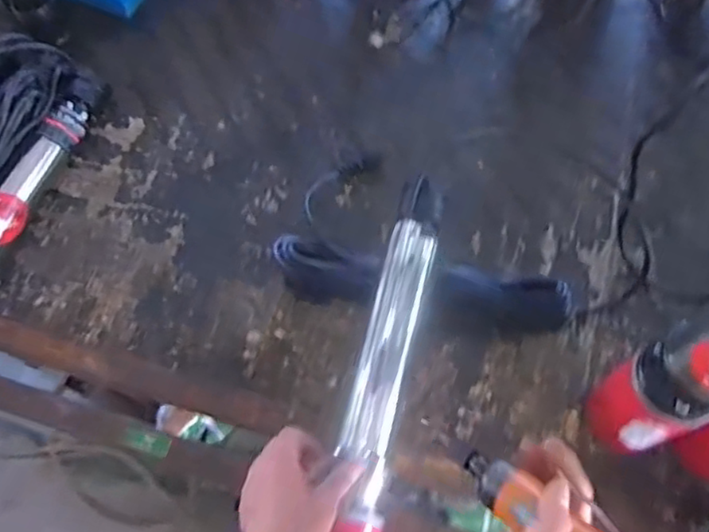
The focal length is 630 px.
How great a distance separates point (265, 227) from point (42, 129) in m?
0.32

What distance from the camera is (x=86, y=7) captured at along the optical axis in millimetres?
958

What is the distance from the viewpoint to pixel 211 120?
909 mm

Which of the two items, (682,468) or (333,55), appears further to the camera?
(333,55)

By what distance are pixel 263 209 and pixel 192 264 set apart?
0.12m

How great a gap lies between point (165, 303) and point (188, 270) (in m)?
0.05

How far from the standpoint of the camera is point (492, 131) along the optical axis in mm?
861

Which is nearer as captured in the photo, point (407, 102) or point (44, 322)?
point (44, 322)

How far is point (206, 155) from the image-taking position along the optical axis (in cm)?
88.8

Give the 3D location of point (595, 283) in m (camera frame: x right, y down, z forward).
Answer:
(0.297, 0.020, 0.782)

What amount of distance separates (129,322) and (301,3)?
563mm

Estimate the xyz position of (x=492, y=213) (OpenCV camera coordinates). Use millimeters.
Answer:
(179, -71, 821)

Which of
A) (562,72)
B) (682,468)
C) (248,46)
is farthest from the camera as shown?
(248,46)

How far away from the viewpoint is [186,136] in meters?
0.90

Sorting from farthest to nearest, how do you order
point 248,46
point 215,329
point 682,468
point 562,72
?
point 248,46 > point 562,72 > point 215,329 > point 682,468

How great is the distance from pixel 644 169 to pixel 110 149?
0.74 meters

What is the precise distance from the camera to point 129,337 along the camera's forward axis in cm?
77.5

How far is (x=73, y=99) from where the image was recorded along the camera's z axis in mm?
855

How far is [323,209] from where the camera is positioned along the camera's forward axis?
0.84 meters

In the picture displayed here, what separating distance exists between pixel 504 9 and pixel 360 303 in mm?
532

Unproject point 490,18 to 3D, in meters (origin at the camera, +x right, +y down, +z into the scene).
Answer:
(0.215, -0.392, 0.972)

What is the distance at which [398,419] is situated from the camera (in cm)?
66.3

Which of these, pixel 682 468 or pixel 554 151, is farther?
pixel 554 151
